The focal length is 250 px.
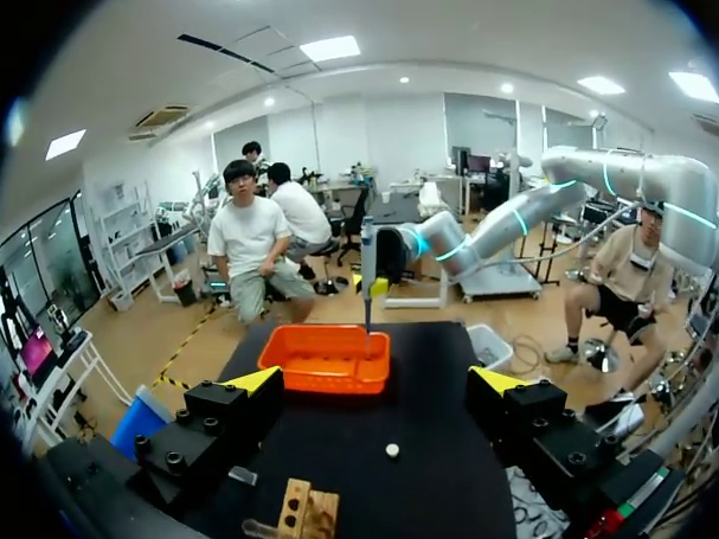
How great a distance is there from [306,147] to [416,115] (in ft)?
7.766

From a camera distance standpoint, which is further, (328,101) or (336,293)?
(328,101)

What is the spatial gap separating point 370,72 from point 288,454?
4.125m

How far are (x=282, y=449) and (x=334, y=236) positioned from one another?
2.201 m

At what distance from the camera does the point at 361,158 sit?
4714mm

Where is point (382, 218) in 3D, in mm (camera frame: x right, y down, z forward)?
(161, -369, 1792)

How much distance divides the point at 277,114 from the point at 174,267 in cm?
378.3

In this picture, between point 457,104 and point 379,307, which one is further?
point 457,104

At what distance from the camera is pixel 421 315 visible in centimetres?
198.1

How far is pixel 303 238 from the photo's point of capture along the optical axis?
7.072 ft

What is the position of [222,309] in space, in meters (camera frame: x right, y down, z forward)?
(-1.472, 0.416, 2.379)

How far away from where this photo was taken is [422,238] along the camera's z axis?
664 mm

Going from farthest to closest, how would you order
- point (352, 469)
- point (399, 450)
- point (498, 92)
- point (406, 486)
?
1. point (498, 92)
2. point (399, 450)
3. point (352, 469)
4. point (406, 486)

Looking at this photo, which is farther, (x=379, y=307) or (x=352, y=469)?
(x=379, y=307)

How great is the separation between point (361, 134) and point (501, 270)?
3783 millimetres

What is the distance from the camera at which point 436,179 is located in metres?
4.369

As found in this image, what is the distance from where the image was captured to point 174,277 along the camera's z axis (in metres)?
2.479

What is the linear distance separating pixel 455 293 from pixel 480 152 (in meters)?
3.898

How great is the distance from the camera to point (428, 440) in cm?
39.2

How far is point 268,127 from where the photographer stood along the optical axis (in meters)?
4.696

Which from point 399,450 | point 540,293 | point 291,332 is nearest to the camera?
point 399,450

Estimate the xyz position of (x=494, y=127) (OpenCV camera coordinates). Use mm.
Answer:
(2804, -3063, 4153)

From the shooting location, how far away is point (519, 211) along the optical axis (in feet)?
1.775
